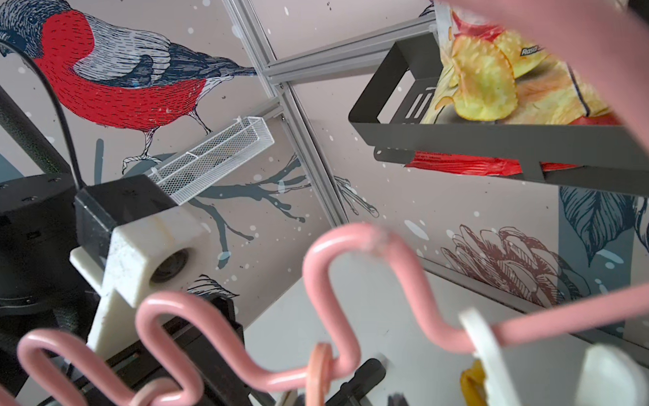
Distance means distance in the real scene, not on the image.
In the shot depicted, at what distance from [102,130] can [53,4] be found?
0.184 meters

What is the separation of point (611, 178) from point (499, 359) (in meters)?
0.213

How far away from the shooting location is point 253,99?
76.0 cm

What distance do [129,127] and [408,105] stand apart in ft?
1.708

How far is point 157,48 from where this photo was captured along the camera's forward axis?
65.1cm

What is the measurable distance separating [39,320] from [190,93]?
56.1 cm

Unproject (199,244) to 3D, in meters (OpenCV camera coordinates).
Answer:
(-0.055, 0.018, 0.150)

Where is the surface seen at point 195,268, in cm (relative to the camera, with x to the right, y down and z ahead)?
(-6.0, 2.9, 15.8)

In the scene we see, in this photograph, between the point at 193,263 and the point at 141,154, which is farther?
the point at 141,154

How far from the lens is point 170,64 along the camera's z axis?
665 mm

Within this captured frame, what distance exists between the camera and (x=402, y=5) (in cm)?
45.0

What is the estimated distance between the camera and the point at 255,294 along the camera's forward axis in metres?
0.842

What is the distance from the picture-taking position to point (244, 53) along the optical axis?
2.404 ft

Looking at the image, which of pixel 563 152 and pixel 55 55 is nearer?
pixel 563 152

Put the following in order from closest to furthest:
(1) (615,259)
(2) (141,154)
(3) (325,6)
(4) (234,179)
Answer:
(1) (615,259)
(3) (325,6)
(2) (141,154)
(4) (234,179)

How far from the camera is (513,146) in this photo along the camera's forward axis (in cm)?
24.0

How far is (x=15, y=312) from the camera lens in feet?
0.644

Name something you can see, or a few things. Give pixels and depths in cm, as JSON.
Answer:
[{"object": "peach peg", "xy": [319, 402], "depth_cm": 8.3}]
